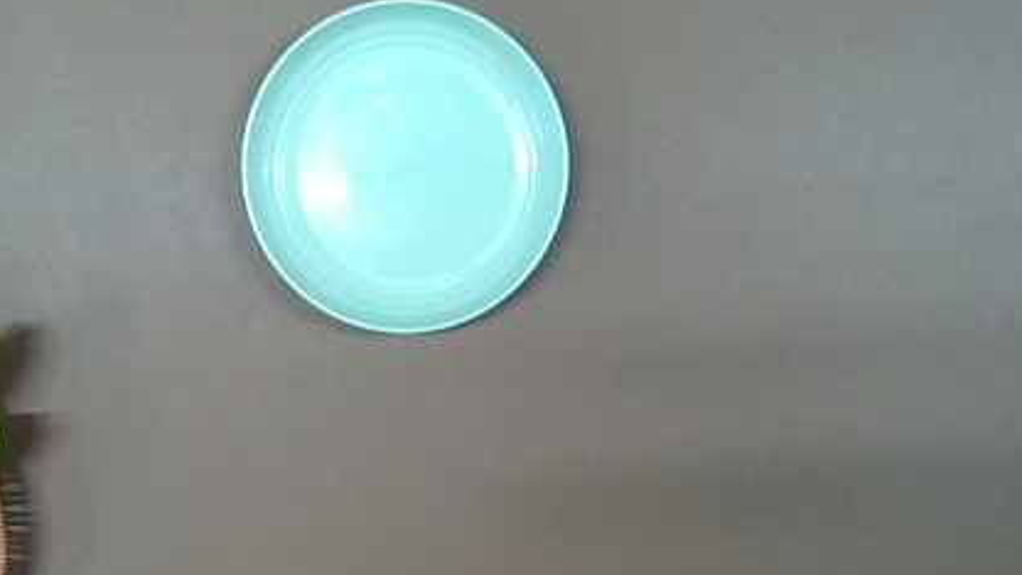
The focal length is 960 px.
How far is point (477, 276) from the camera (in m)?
0.601
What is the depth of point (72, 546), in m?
0.649
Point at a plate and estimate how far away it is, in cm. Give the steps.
Pixel: (404, 136)
Endpoints: (244, 165), (568, 165)
Size in the image = 568 - 244 = 324 px
True size: about 19.9 cm
Depth = focal length * true size / size in the image = 960 * 19.9 / 324 = 59.0 cm
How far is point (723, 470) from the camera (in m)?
0.631
